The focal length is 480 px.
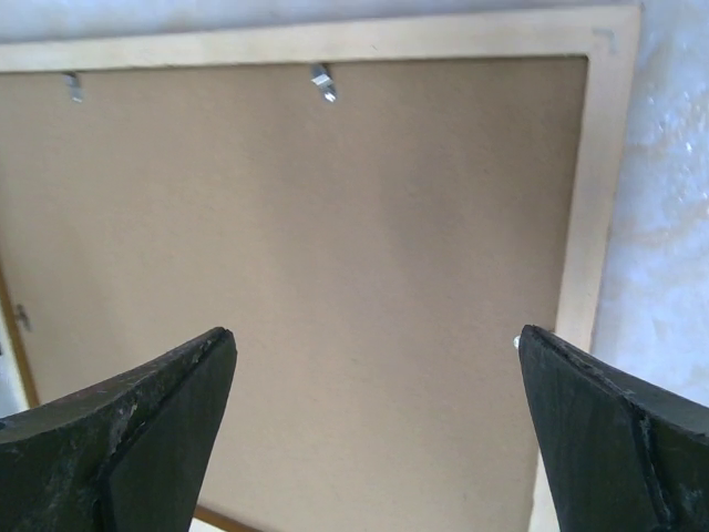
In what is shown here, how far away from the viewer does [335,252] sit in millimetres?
253

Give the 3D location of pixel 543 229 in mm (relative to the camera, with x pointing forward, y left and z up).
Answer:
(200, -81, 15)

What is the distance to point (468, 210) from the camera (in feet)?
0.699

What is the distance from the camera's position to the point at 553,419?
11.5 centimetres

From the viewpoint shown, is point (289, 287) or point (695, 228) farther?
point (289, 287)

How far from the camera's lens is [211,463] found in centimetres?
35.5

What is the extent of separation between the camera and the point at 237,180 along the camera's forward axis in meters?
0.269

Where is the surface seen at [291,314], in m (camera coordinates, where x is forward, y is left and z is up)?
(0.280, 0.036, -0.028)

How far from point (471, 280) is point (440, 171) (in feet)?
0.173

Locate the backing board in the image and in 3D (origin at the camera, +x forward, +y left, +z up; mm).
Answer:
[306,222], at (256, 25, 23)

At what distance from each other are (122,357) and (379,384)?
21.2cm

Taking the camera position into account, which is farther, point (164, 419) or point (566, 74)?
point (566, 74)

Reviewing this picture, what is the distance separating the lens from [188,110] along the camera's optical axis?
0.270m

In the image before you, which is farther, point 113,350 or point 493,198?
point 113,350

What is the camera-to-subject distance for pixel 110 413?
8.5 cm

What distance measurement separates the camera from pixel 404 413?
263mm

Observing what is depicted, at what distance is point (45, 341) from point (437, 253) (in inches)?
13.97

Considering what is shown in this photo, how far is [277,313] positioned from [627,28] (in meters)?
0.218
